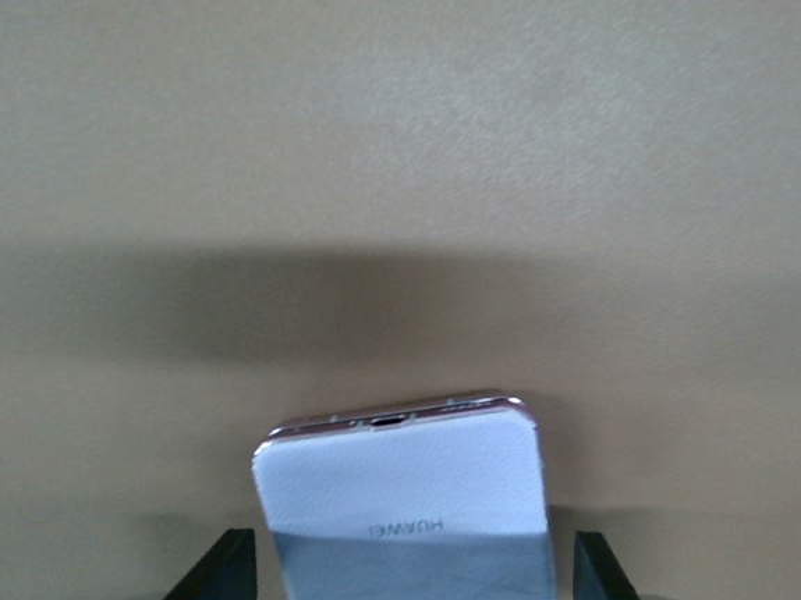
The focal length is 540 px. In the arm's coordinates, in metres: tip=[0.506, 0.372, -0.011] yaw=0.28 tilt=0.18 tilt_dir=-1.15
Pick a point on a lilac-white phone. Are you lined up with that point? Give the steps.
Lilac-white phone: at (411, 545)
Going straight down, the gripper lands at: (416, 544)
Offset right in the image ≈ 0.000 m
Offset up in the image ≈ 0.015 m
Image right, in the arm's axes = (cos(yaw), sin(yaw)) = (cos(0.28), sin(0.28)) = (0.961, 0.276)
Image up, in the arm's axes = (-sin(yaw), cos(yaw)) = (-0.276, 0.961)
Move = offset right · image right + offset up · image up = 0.000 · (0.961, 0.276) + 0.015 · (-0.276, 0.961) = (-0.004, 0.014) m
Goal = tip + move = (0.506, 0.372) + (-0.004, 0.014) = (0.502, 0.386) m
Length of the move = √((-0.004)² + 0.014²) = 0.015 m
Lined up (within 0.02 m)? 0.015 < 0.02, so yes
